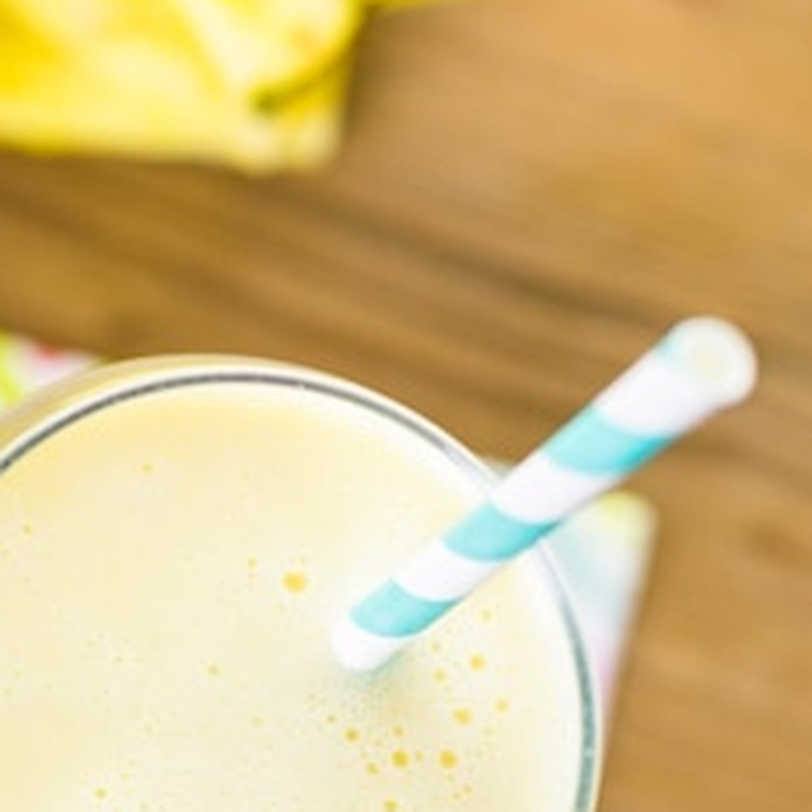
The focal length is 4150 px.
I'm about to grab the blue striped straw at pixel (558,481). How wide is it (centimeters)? I'd say 0.7 cm.
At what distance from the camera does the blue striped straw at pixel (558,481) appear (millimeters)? Approximately 398 mm.
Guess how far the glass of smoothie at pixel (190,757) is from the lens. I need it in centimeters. I'd estimate 45.6 cm.
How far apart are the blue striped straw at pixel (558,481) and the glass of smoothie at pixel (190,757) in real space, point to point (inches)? I'd say 2.9 in.
